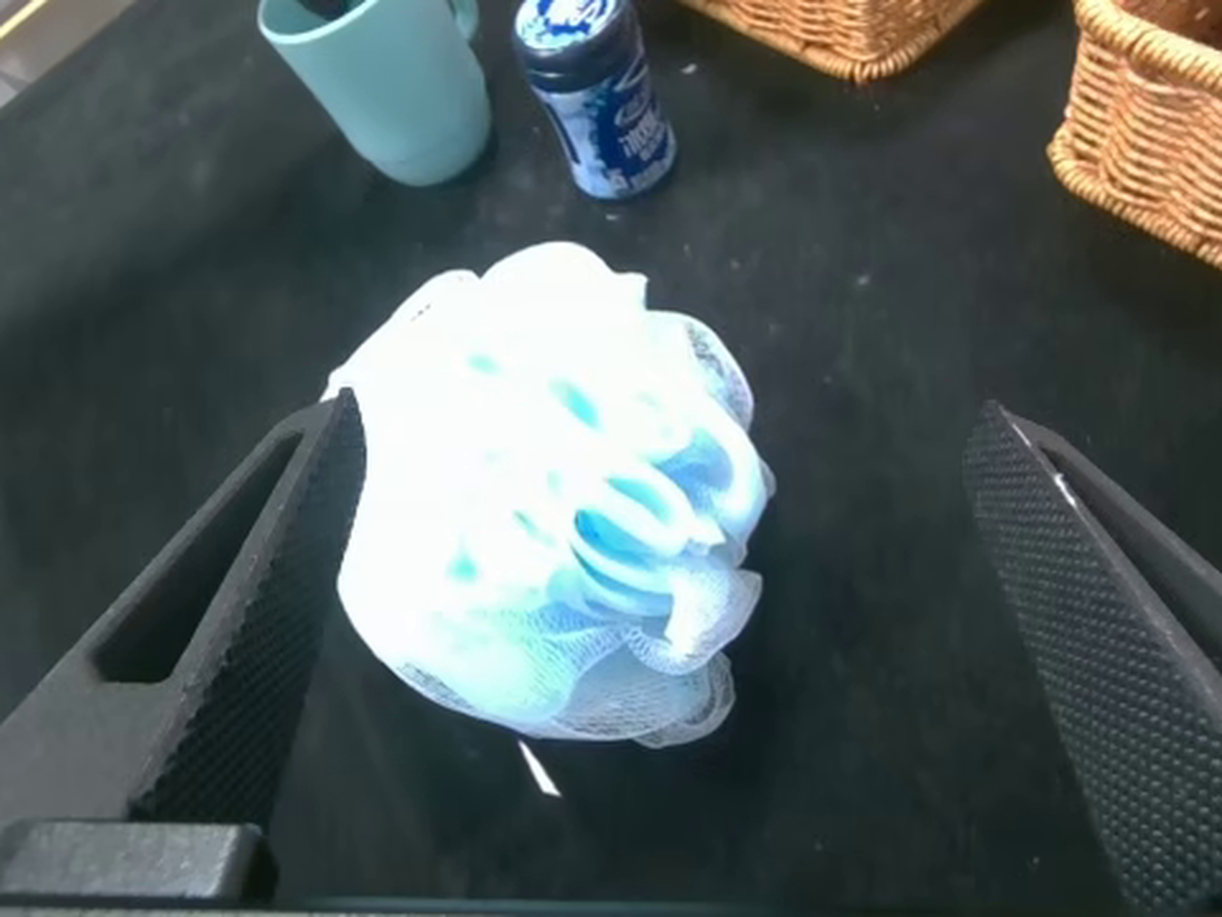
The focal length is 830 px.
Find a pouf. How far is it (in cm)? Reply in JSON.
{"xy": [558, 485], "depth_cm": 20.0}
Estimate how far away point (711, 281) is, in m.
0.335
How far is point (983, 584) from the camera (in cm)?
24.8
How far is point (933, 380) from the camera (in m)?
0.283
